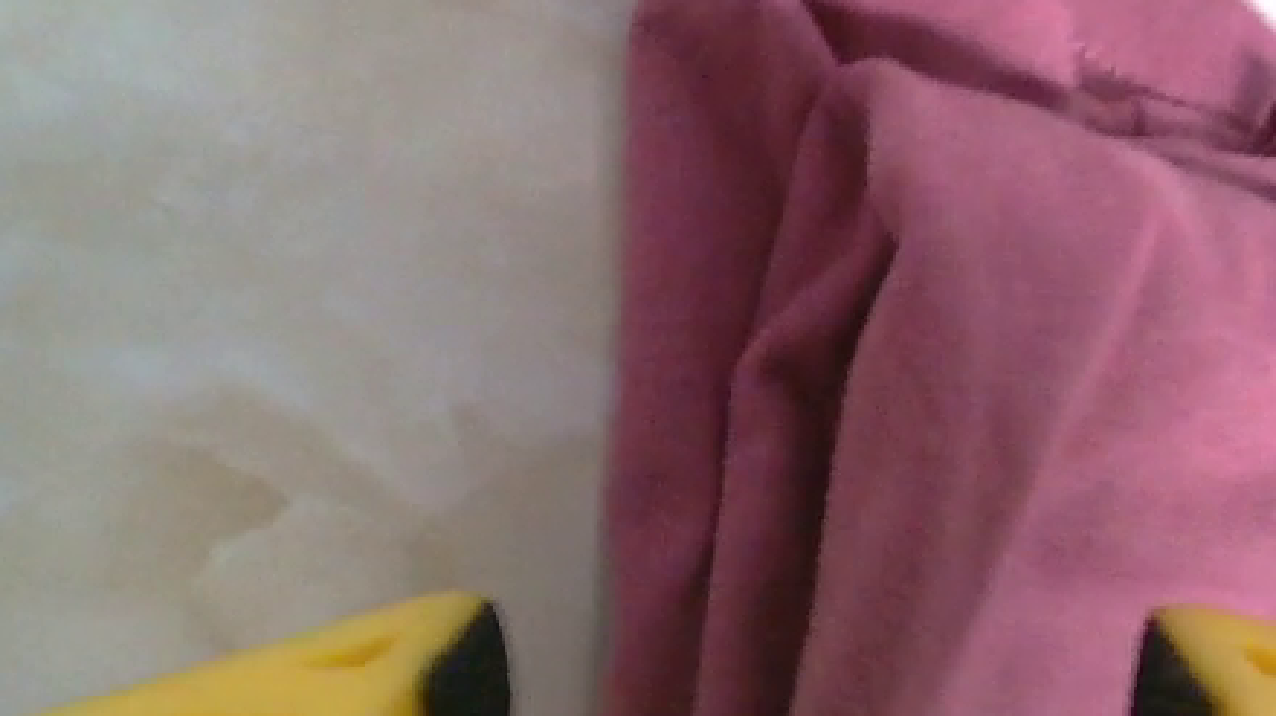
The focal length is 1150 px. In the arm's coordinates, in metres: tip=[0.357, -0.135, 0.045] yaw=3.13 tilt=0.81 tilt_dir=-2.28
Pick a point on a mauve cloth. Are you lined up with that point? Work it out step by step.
Mauve cloth: pixel (1051, 320)
Going straight down, the gripper lands at: (820, 657)
Offset right in the picture ≈ 0.014 m
Offset up in the picture ≈ 0.027 m
Picture right, in the arm's axes = (cos(yaw), sin(yaw)) = (cos(3.13), sin(3.13)) = (-1.000, 0.012)
Picture up, in the arm's axes = (-sin(yaw), cos(yaw)) = (-0.012, -1.000)
Move = offset right × picture right + offset up × picture up = 0.014 × (-1.000, 0.012) + 0.027 × (-0.012, -1.000) = (-0.014, -0.027) m
Goal = tip + move = (0.357, -0.135) + (-0.014, -0.027) = (0.343, -0.162) m
Length of the move = √((-0.014)² + (-0.027)²) = 0.030 m
Lined up (within 0.02 m)? 0.030 ≥ 0.02, so no
